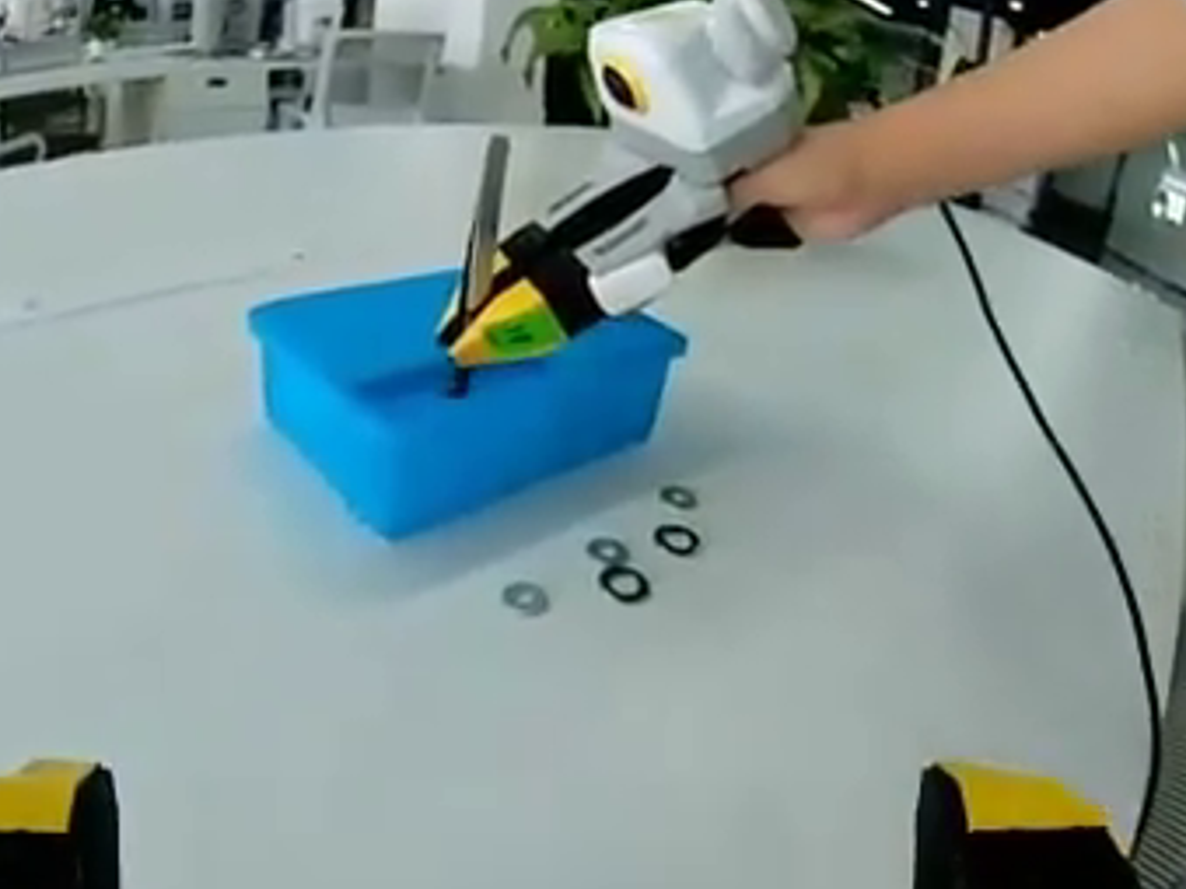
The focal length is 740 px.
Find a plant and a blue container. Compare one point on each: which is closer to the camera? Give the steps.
Plant: at (851, 47), depth ≈ 62.2 cm
Blue container: at (414, 456), depth ≈ 25.3 cm
Compare the depths: 25.3 < 62.2
Closer: blue container
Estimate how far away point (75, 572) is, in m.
0.23
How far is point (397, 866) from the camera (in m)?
0.16
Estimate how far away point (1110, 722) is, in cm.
20.8
